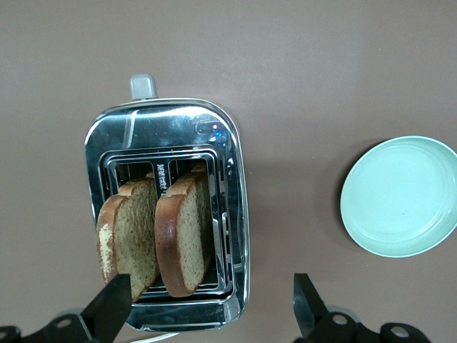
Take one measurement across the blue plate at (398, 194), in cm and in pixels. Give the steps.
True size: about 19.6 cm
Opposite edges: (398, 138), (398, 256)
Size in the image = 256 - 138 = 118 px
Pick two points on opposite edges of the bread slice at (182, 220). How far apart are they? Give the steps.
True size: about 10.8 cm
Opposite edges: (179, 178), (188, 295)
Size in the image = sqrt((188 - 179)^2 + (295 - 178)^2) = 117 px
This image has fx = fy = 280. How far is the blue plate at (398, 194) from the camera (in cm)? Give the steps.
Depth = focal length * true size / size in the image = 280 * 19.6 / 118 = 46.5 cm
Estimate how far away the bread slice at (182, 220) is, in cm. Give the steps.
Depth = focal length * true size / size in the image = 280 * 10.8 / 117 = 25.8 cm
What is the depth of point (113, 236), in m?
0.23
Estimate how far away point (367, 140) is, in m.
0.43
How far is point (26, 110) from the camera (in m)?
0.43
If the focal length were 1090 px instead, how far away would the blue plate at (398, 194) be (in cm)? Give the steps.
Depth = focal length * true size / size in the image = 1090 * 19.6 / 118 = 181.1 cm
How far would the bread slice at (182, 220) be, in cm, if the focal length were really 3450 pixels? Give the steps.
Depth = focal length * true size / size in the image = 3450 * 10.8 / 117 = 318.5 cm
